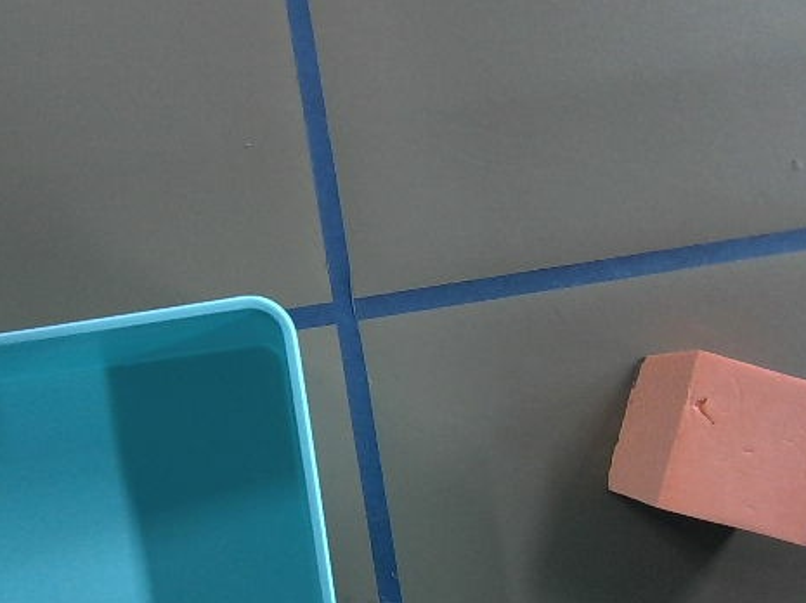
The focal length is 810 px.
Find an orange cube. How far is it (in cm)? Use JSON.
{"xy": [732, 444], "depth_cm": 29.9}
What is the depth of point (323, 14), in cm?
35.4
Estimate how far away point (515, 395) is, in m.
0.357
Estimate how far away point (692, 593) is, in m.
0.358
